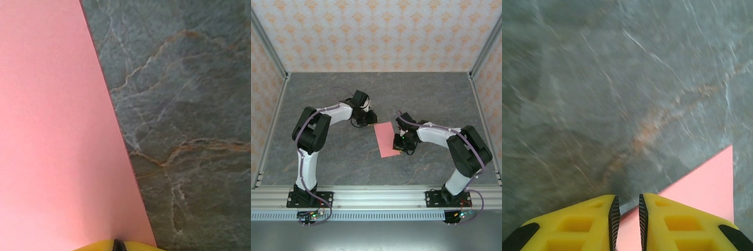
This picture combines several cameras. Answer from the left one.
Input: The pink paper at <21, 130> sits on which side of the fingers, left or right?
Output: left
